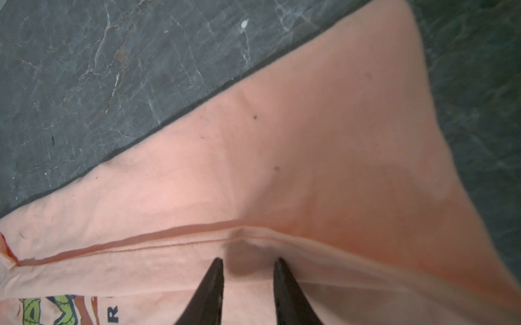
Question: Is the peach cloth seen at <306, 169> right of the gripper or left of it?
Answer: right

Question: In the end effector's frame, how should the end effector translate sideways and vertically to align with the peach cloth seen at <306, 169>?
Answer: 0.029 m right, then 0.045 m up

